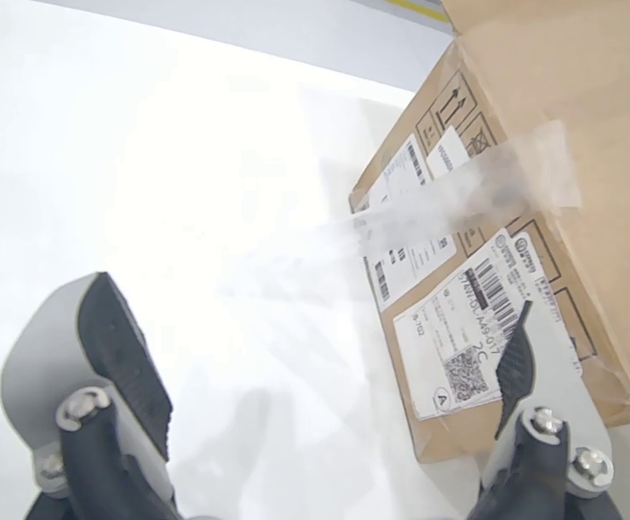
distance from camera to the surface at [414, 267] = 27.4 cm
the surface at [132, 406] distance from the surface at [412, 389] = 22.4 cm
true distance the surface at [375, 105] to the surface at [414, 267] = 27.8 cm
sensor-to-surface at [132, 406] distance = 8.7 cm
